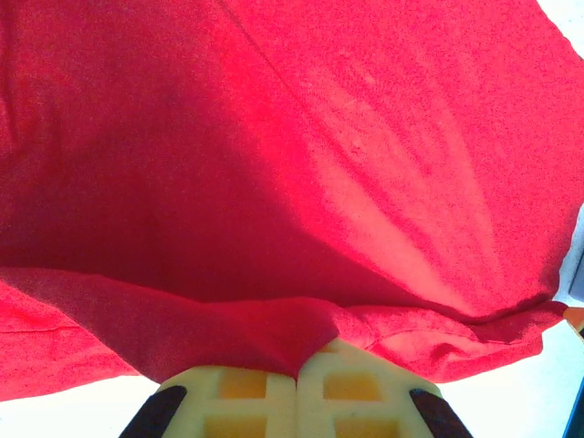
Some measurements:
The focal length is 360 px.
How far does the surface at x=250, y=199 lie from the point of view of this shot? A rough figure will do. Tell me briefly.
The surface at x=250, y=199 appears at a camera distance of 0.23 m.
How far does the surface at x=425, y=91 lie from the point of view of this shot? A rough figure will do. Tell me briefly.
The surface at x=425, y=91 appears at a camera distance of 0.29 m.
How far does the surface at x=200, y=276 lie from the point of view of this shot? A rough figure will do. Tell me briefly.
The surface at x=200, y=276 appears at a camera distance of 0.22 m.
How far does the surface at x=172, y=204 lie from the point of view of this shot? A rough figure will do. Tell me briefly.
The surface at x=172, y=204 appears at a camera distance of 0.21 m.
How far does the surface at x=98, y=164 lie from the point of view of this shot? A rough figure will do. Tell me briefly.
The surface at x=98, y=164 appears at a camera distance of 0.19 m.
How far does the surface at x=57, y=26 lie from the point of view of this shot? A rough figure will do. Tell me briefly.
The surface at x=57, y=26 appears at a camera distance of 0.17 m.
